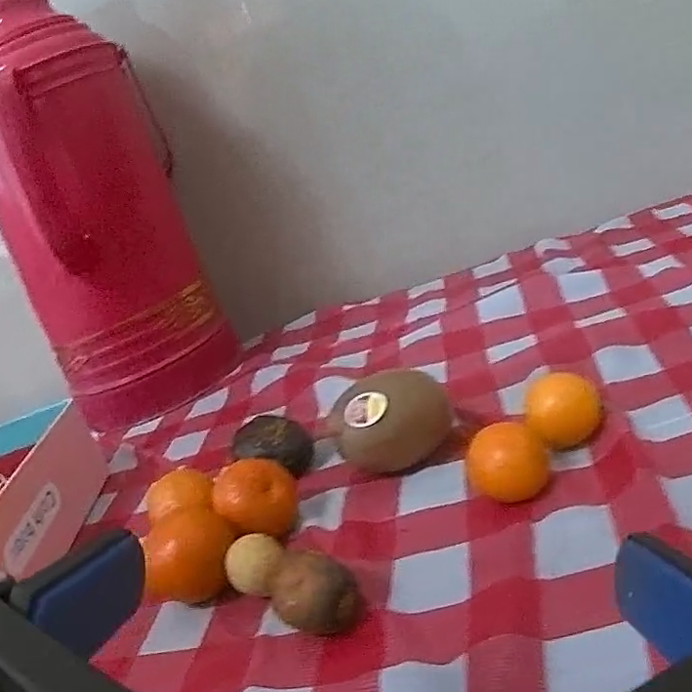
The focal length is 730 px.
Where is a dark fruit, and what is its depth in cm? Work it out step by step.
Pixel: (267, 436)
Edges: (238, 431), (313, 454)
Size in pixels = √((313 - 238)² + (454 - 431)²) = 78 px
Physical size ≈ 4.2 cm
Depth = focal length · physical size / size in pixels = 730 · 4.2 / 78 = 39.3 cm
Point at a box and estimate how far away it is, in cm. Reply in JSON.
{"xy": [2, 498], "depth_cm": 32.8}
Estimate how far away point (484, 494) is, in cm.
29.3
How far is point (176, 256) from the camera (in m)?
0.542
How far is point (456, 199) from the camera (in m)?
0.611
